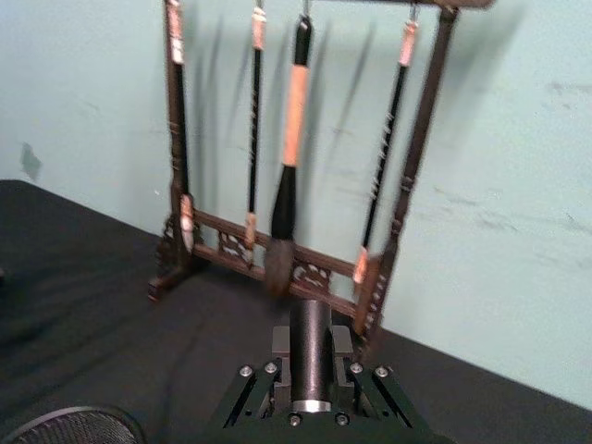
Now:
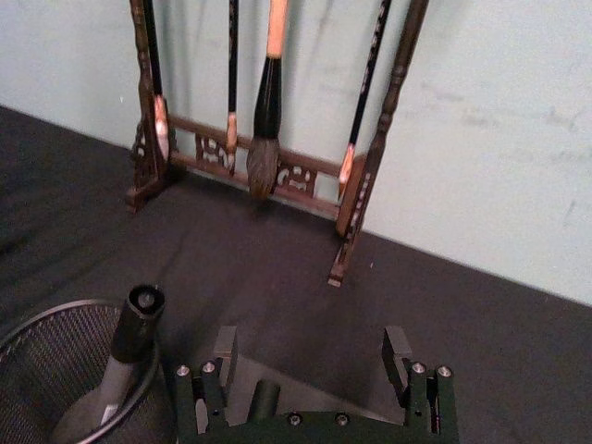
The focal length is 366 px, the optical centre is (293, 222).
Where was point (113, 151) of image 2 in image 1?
[144, 239]
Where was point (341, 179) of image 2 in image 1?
[357, 280]
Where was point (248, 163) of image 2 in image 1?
[265, 260]
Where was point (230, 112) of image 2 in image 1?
[250, 212]
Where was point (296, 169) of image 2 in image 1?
[312, 267]
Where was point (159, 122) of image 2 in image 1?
[185, 218]
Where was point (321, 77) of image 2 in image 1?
[337, 179]
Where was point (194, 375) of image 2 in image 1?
on the gripper
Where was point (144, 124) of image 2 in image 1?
[171, 219]
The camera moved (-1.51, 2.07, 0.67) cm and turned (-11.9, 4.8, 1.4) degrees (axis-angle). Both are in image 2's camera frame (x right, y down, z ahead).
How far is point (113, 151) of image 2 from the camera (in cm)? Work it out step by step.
In image 1: (144, 239)
Lens distortion: small
With the camera's turn undone = (144, 239) rotated by (11.9, -4.8, -1.4) degrees = (104, 166)
Disparity in y = 166 - 151 = 15 px
Pixels from centre = 166 - 222 = -56 px
Depth = (focal length · move down - pixels from centre · move ahead) / disparity = (366 · 2.07 - (-56) · 0.67) / 15 = (757.62 - (-37.52)) / 15 = 795.14 / 15 = 53.0 cm
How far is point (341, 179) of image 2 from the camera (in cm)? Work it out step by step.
In image 1: (357, 280)
Lens distortion: small
With the camera's turn undone = (357, 280) rotated by (11.9, -4.8, -1.4) degrees = (326, 202)
Disparity in y = 202 - 179 = 23 px
Pixels from centre = 202 - 222 = -20 px
Depth = (focal length · move down - pixels from centre · move ahead) / disparity = (366 · 2.07 - (-20) · 0.67) / 23 = (757.62 - (-13.4)) / 23 = 771.02 / 23 = 33.5 cm
